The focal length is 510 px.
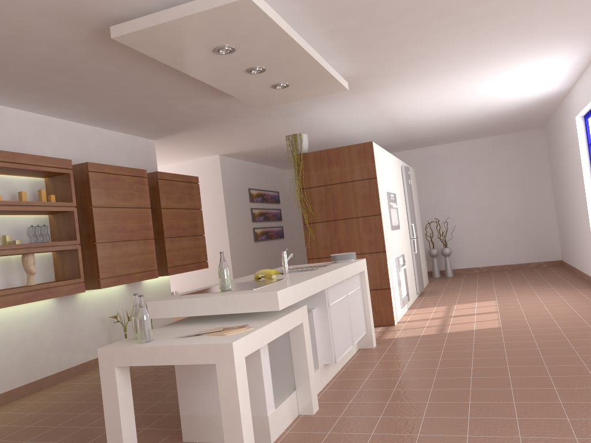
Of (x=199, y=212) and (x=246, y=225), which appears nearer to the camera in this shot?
(x=199, y=212)

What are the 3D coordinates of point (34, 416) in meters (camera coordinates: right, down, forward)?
(-1.89, 1.41, 3.70)

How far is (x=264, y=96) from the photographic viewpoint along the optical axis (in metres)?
4.61

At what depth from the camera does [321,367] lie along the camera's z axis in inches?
141

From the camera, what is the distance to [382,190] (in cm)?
578

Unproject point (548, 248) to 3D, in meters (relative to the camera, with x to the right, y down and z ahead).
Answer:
(4.56, 0.48, 9.21)

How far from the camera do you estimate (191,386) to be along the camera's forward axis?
112 inches

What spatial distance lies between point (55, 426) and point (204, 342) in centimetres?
183

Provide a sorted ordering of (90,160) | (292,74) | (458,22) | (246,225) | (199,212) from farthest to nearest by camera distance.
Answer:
(246,225)
(199,212)
(90,160)
(292,74)
(458,22)

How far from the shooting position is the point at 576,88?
6095mm

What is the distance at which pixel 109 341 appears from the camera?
532 cm

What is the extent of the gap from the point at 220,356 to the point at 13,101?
3379 millimetres

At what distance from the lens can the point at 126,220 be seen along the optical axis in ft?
17.2

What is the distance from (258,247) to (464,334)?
4953mm

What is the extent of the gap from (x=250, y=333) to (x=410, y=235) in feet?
17.5

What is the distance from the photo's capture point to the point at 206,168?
818cm

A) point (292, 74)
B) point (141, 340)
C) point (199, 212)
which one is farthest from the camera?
point (199, 212)

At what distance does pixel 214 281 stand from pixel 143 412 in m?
4.68

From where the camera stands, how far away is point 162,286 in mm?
6289

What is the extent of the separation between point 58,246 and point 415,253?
15.9 ft

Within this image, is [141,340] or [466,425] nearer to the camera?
[141,340]

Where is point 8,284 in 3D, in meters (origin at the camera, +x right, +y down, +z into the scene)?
(-2.36, 0.52, 4.21)
